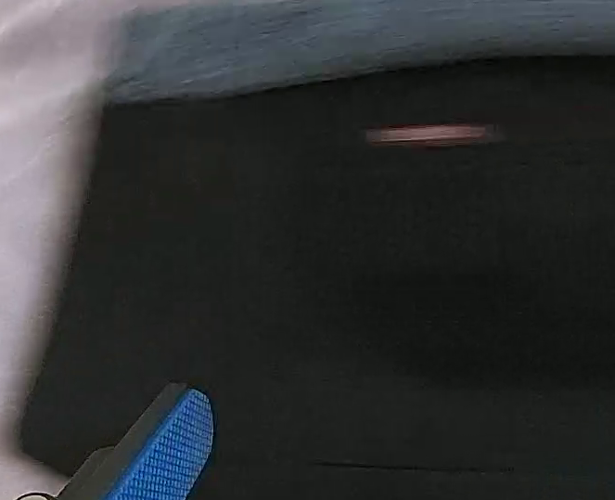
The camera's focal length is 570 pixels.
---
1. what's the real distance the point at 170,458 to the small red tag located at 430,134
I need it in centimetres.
11.1
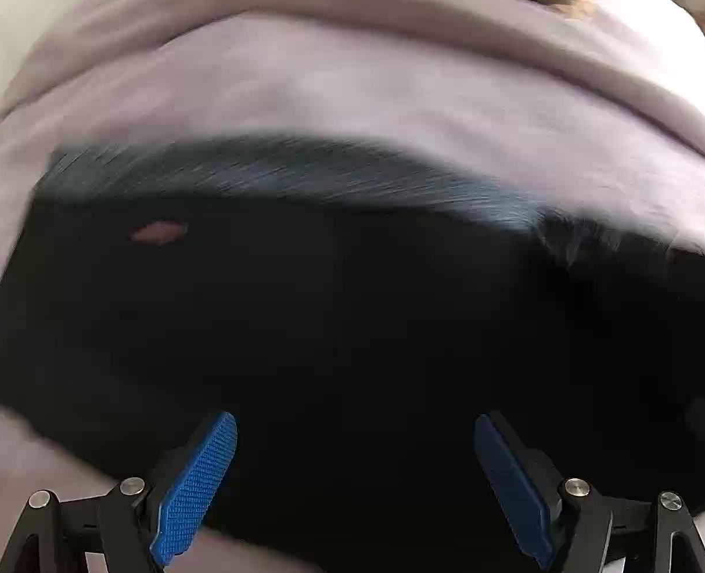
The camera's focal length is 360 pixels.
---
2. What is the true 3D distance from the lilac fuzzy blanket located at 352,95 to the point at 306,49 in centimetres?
7.5
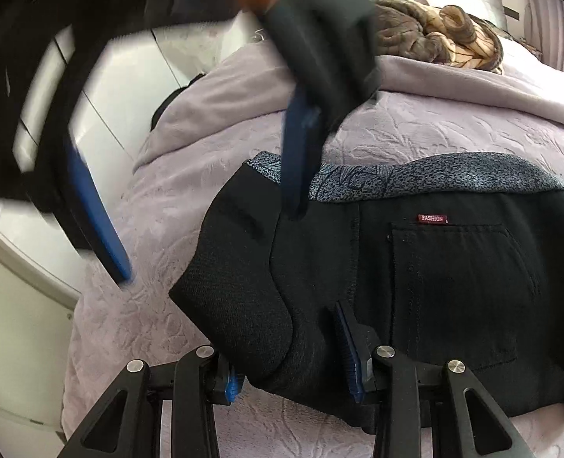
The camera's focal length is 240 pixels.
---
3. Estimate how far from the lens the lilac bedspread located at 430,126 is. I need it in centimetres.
19.8
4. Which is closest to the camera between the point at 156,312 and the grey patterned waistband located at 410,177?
grey patterned waistband located at 410,177
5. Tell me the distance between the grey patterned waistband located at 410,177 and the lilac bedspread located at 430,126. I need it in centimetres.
11.9
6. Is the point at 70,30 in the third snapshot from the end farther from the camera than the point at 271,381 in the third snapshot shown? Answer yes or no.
yes
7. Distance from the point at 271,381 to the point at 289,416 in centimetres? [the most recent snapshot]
4.9
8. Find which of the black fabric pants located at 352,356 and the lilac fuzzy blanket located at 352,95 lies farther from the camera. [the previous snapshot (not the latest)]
lilac fuzzy blanket
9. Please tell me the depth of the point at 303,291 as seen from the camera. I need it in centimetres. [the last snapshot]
11.2
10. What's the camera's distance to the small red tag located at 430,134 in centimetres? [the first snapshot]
15.8
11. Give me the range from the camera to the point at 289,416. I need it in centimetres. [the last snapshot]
10.0
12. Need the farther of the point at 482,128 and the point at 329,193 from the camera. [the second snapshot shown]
point at 482,128
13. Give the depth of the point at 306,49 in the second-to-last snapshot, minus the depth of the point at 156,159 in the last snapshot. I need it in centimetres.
-7.0
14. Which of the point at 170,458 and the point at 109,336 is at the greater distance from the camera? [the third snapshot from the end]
point at 109,336
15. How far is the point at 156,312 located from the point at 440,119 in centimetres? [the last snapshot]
33.5
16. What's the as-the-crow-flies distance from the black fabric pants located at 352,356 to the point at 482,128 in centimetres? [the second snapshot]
18.4
